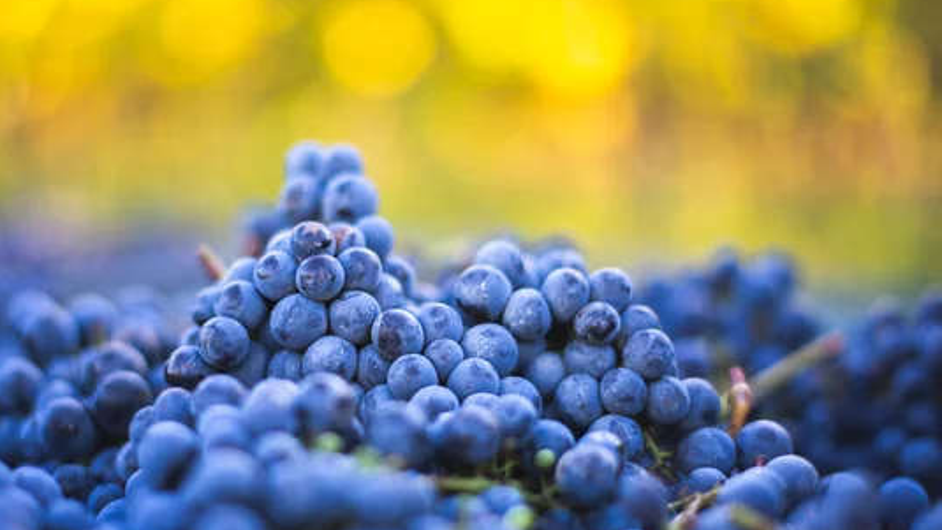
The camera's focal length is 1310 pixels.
(1) In the real world, how wide is the grape located at (587, 474) (millimetres)? Use a full sentence.
Solution: Measured across, the grape located at (587, 474) comes to 12 mm.
(2) How far should the jaws open to grab the blue grape located at (465, 437) (millimetres)? Use a full sentence.
Solution: The estimated width of the blue grape located at (465, 437) is 13 mm.
(3) Say the depth of the grape located at (587, 474). I need it in millimetres. Use a full sentence.
Solution: The grape located at (587, 474) has a depth from the camera of 240 mm.
